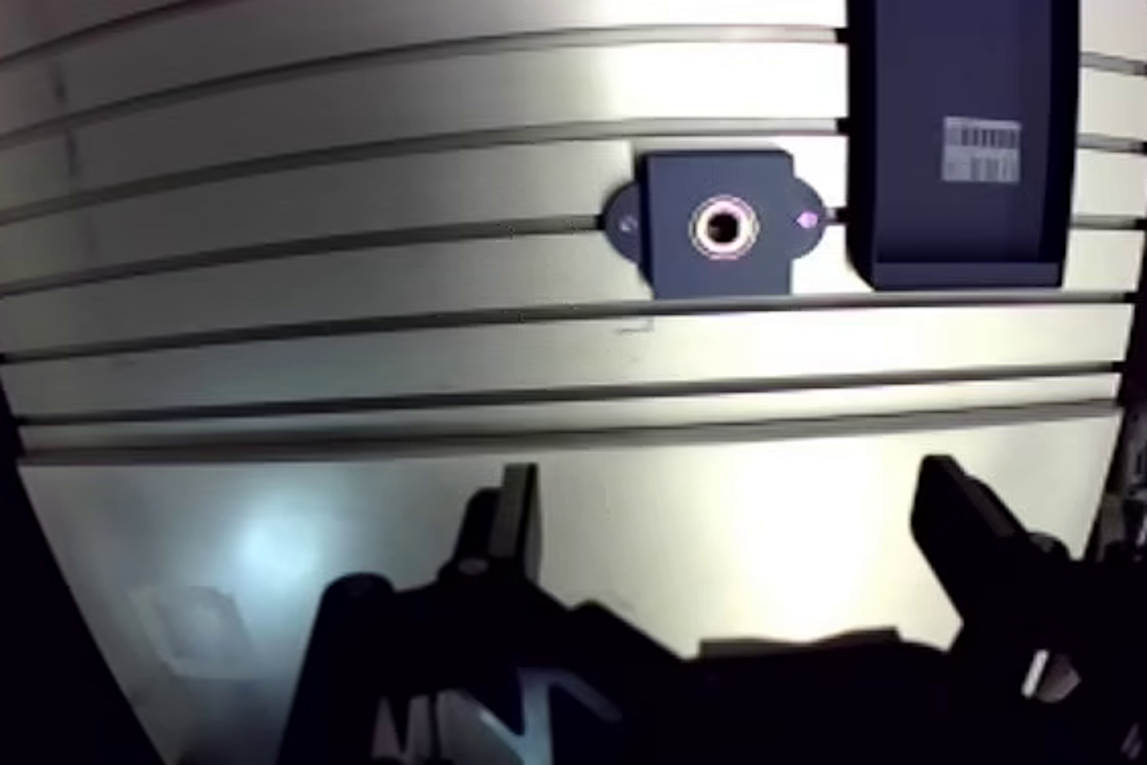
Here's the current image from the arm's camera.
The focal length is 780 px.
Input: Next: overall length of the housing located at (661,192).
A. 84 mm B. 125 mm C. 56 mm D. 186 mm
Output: B. 125 mm
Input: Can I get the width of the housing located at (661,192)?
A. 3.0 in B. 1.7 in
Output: A. 3.0 in
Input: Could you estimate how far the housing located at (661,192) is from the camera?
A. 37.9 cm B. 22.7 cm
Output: A. 37.9 cm
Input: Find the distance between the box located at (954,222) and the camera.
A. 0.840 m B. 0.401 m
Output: B. 0.401 m
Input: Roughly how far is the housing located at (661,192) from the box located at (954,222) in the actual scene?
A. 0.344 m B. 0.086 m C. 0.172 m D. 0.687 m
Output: C. 0.172 m
